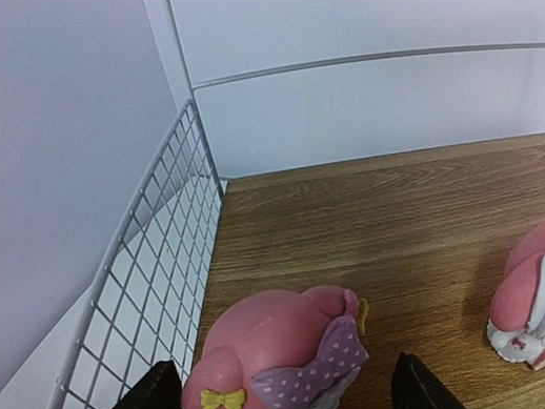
where's the purple dotted bow relative to the fingertips? xyz in millimeters, axes x right, y down, z forward
=> (1, -10, -23)
